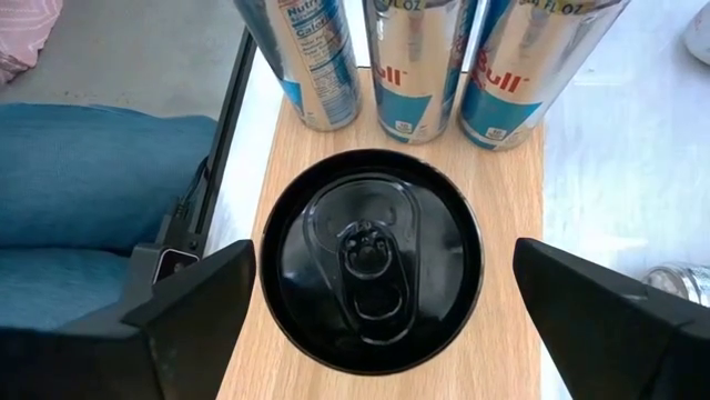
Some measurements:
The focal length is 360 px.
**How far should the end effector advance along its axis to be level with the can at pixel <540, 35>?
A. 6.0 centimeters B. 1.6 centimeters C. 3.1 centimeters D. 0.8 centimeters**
A

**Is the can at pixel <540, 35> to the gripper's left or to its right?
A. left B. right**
B

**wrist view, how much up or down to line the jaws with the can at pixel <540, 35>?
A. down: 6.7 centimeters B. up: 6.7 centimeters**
B

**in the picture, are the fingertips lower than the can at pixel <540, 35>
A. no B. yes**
B

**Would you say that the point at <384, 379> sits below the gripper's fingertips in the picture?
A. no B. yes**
B

